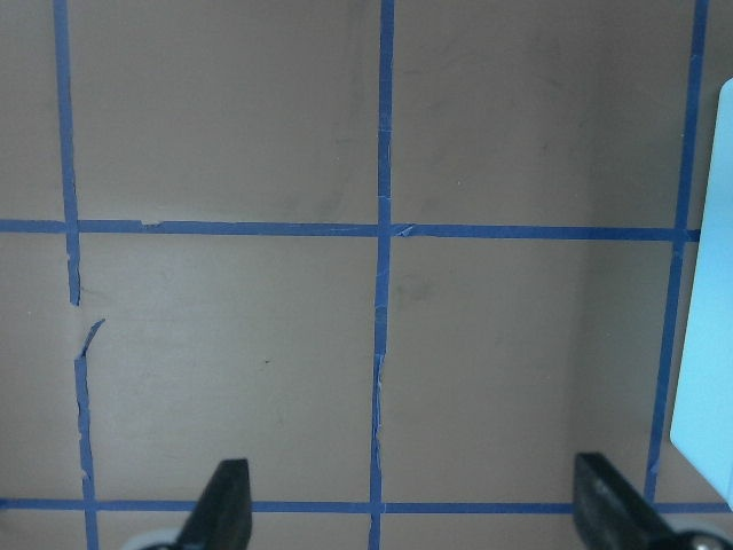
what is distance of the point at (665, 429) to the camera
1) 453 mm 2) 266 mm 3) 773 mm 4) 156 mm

1

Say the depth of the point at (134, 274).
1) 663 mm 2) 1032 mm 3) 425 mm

3

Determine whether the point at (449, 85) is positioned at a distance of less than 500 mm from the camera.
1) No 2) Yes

2

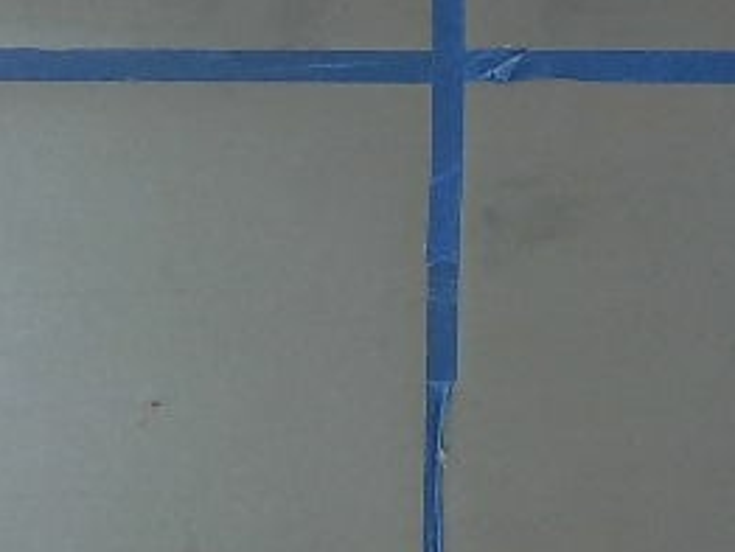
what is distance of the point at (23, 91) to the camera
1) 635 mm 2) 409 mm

2

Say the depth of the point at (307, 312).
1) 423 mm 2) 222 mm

1

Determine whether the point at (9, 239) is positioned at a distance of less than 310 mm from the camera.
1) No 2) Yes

1

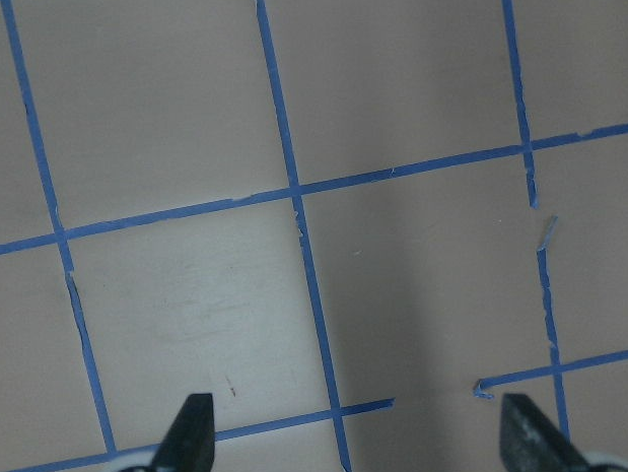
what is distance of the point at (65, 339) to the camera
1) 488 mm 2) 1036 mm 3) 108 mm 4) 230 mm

1

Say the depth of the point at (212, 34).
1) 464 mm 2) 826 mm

1

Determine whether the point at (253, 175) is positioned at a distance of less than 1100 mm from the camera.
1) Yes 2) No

1

